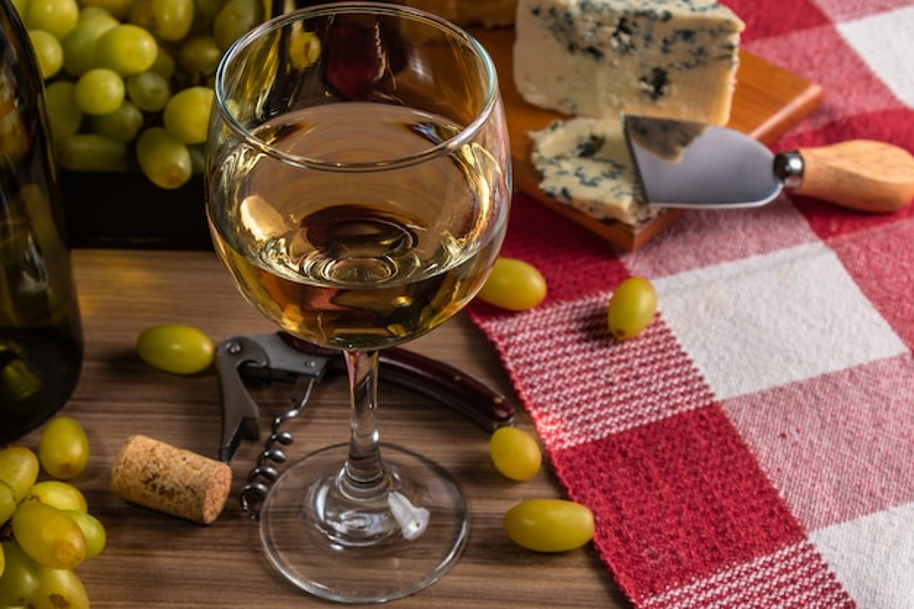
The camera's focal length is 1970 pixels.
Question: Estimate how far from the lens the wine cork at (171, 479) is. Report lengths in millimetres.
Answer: Approximately 661 mm.

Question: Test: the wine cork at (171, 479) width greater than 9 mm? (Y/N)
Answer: Y.

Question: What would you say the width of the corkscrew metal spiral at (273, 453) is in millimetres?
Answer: About 9 mm, judging by the image.

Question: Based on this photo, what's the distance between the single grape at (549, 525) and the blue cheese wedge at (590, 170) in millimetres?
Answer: Best guess: 208 mm.

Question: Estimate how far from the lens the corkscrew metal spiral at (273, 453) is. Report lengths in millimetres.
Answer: Close to 685 mm.

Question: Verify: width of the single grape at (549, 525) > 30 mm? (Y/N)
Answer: N.

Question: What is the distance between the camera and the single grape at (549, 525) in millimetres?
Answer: Approximately 650 mm.

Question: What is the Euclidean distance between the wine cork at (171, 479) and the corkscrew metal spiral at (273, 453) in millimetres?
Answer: Estimated: 41 mm.

